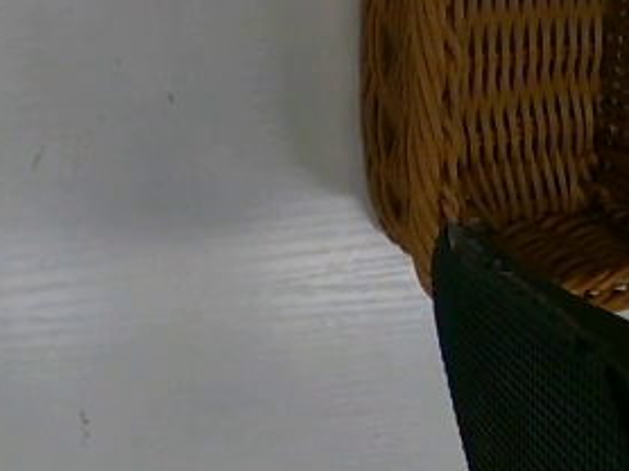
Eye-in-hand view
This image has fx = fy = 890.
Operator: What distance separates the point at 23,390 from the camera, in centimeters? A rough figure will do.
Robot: ~32 cm.
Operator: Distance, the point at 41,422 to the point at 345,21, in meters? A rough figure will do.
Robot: ~0.18 m.
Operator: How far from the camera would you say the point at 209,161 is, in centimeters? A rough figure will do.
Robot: ~32 cm.
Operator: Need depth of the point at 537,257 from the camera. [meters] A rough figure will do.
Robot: ~0.33 m.
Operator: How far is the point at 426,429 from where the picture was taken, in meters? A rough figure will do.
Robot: ~0.39 m.
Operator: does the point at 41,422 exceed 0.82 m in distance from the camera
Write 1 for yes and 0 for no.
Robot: 0
